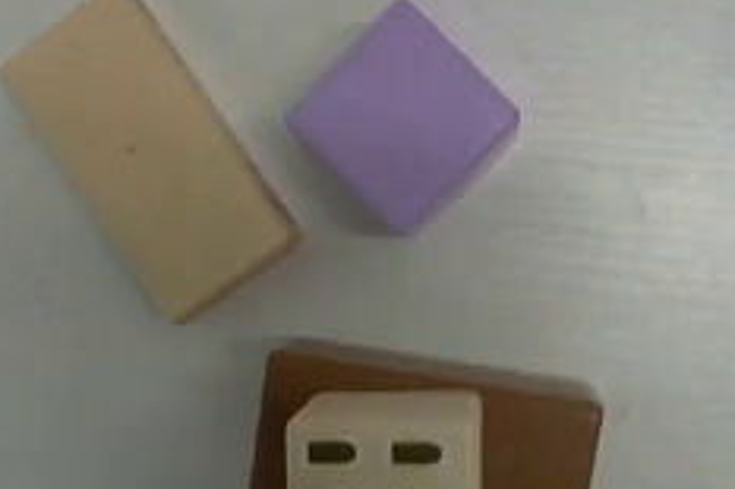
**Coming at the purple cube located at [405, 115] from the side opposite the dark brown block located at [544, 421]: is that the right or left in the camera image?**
Left

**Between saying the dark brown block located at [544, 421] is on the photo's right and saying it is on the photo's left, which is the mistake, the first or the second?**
The second

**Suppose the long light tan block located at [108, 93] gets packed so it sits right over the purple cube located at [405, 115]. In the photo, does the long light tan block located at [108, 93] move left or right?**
Right

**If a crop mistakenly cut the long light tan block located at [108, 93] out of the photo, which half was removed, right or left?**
Left

